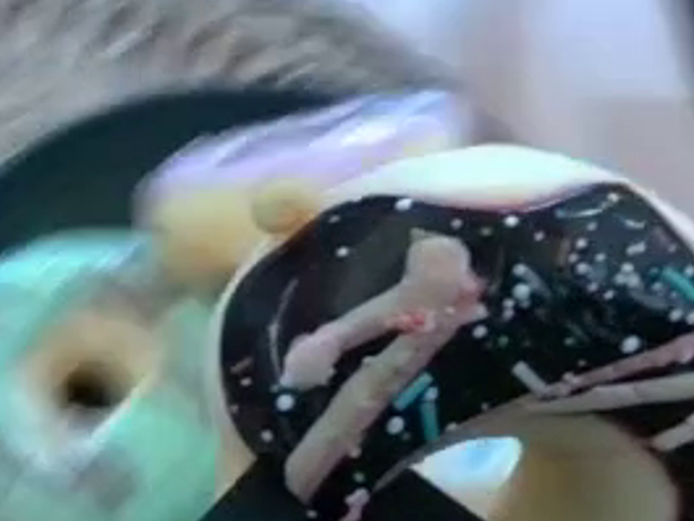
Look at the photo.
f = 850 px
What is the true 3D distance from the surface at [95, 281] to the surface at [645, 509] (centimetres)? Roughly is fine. 13
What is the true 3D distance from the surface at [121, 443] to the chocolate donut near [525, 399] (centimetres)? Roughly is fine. 11
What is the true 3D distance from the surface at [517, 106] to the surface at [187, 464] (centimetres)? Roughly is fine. 18
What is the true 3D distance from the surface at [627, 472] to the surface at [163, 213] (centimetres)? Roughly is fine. 13
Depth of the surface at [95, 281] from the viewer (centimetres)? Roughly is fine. 19
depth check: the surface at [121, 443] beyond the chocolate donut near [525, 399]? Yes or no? yes
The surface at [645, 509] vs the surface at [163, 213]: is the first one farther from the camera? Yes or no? no
